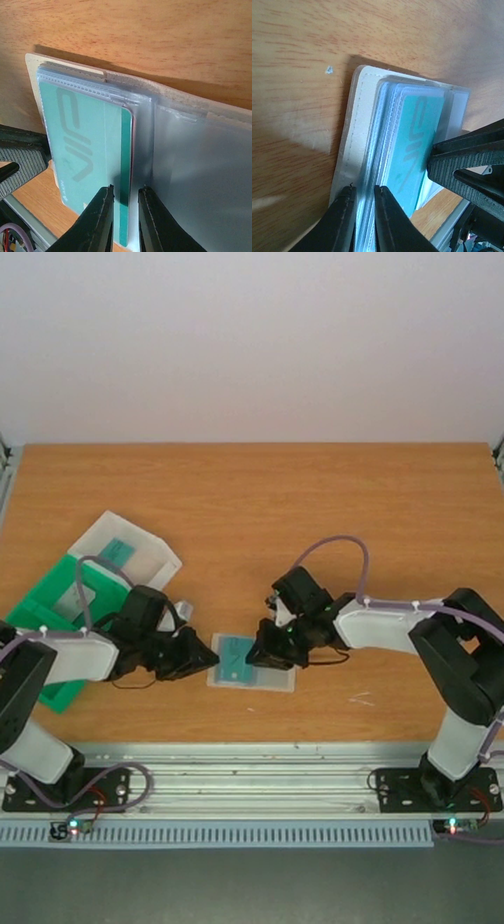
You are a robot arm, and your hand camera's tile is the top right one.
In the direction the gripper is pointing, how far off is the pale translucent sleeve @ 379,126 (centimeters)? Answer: Roughly 1.0 centimeters.
